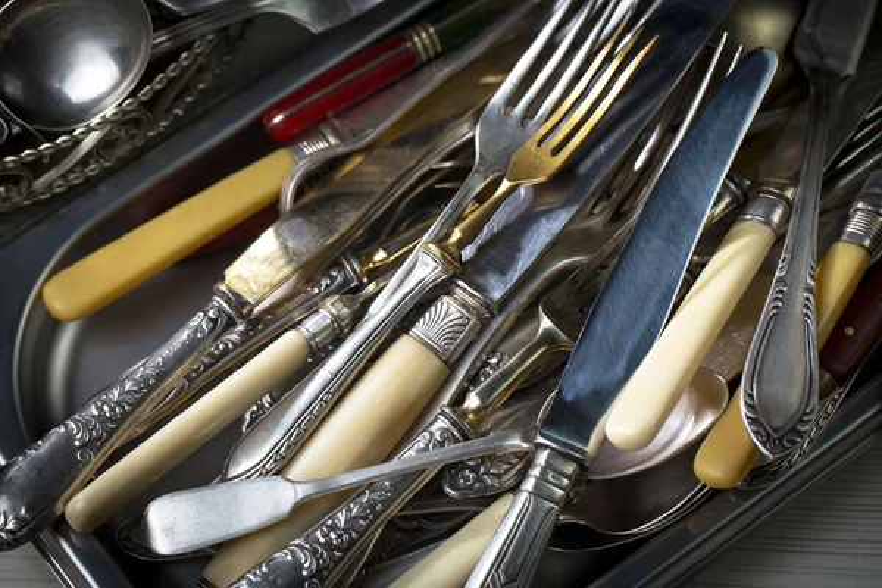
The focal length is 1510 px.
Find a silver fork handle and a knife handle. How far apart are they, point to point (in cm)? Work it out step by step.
Silver fork handle: at (791, 313), depth ≈ 43.0 cm
Knife handle: at (366, 421), depth ≈ 43.0 cm
Offset across the image ≈ 12.5 cm
Depth offset = 43.0 − 43.0 = 0.0 cm
Distance = √(offset across the image² + depth offset²) = √(12.5² + 0.0²) = 12.5 cm
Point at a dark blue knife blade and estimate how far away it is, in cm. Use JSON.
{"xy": [653, 260], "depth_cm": 42.9}
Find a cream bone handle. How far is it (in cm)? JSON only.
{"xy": [206, 418], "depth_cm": 43.6}
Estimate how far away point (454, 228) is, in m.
0.463
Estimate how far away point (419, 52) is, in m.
0.517
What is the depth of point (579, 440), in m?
0.413
